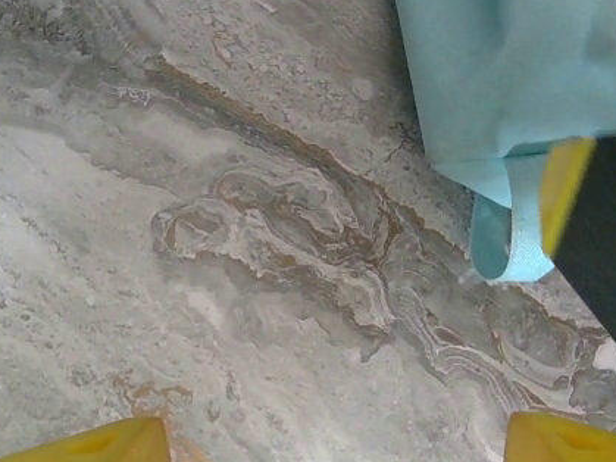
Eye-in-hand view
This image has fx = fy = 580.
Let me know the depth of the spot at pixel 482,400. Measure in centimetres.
The depth is 25.2 cm.

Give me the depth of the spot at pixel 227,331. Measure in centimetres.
Somewhere near 21.9 cm.

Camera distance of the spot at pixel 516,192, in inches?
It's about 8.4 in away.

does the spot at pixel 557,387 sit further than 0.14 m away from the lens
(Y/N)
Y.

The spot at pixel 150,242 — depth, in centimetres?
The spot at pixel 150,242 sits about 21.4 cm away.

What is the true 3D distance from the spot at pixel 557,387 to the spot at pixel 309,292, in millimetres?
It comes to 132 mm.

